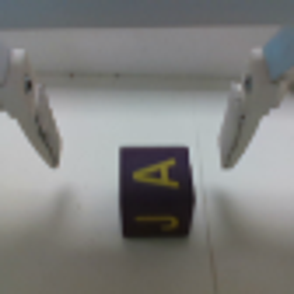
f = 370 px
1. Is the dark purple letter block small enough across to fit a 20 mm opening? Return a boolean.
False
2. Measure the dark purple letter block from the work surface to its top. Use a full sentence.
As it sits, the dark purple letter block is 34 mm tall.
